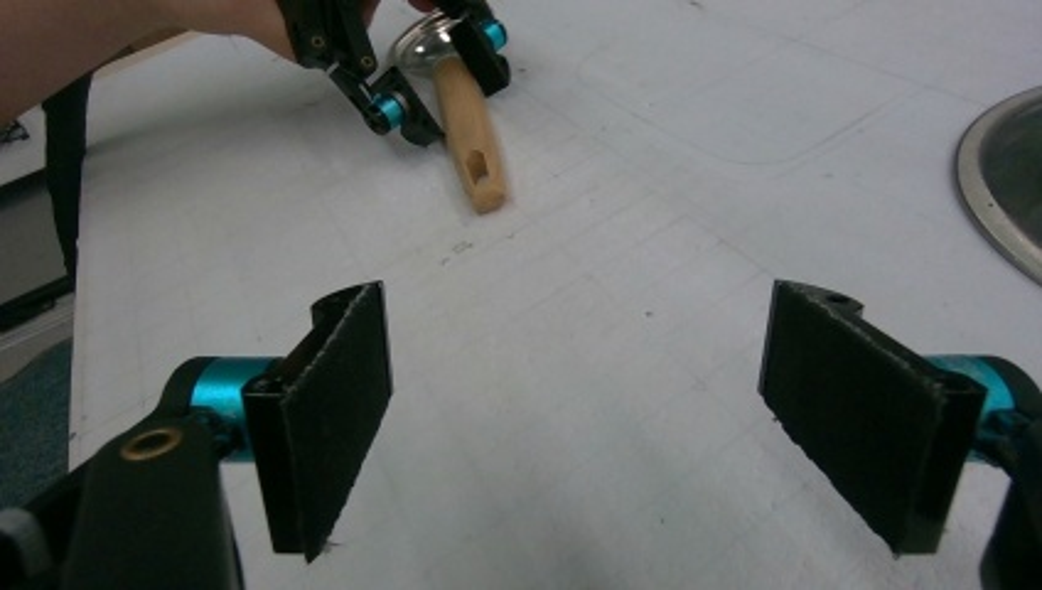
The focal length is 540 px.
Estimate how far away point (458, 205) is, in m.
0.243
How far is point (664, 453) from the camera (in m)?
0.151
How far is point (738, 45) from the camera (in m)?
0.288
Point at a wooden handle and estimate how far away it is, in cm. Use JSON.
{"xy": [473, 141], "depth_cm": 24.6}
